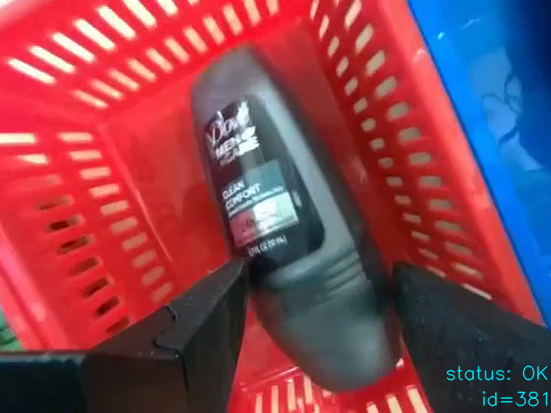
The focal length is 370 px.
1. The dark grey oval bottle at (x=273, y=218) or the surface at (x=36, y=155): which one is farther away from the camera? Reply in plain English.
Of the dark grey oval bottle at (x=273, y=218) and the surface at (x=36, y=155), the one sitting further away is the surface at (x=36, y=155).
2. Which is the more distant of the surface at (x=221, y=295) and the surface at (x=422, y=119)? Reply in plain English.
From the camera's viewpoint, the farther of the surface at (x=221, y=295) and the surface at (x=422, y=119) is the surface at (x=422, y=119).
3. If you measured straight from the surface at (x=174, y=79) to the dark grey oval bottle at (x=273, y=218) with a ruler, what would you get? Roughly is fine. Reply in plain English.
The 3D distance between the surface at (x=174, y=79) and the dark grey oval bottle at (x=273, y=218) comes to 10 cm.
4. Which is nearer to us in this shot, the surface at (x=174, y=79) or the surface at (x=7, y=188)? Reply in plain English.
Weighing the surface at (x=174, y=79) against the surface at (x=7, y=188) for camera distance, the nearer is the surface at (x=7, y=188).
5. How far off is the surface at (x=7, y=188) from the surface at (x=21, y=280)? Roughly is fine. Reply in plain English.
The Euclidean distance from the surface at (x=21, y=280) to the surface at (x=7, y=188) measures 3 cm.
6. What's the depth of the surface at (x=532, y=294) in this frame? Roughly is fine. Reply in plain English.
From the viewpoint of this photo, the surface at (x=532, y=294) is 11 cm away.
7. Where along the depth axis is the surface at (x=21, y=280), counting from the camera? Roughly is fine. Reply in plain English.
Seen from the camera, the surface at (x=21, y=280) lies at a depth of 10 cm.
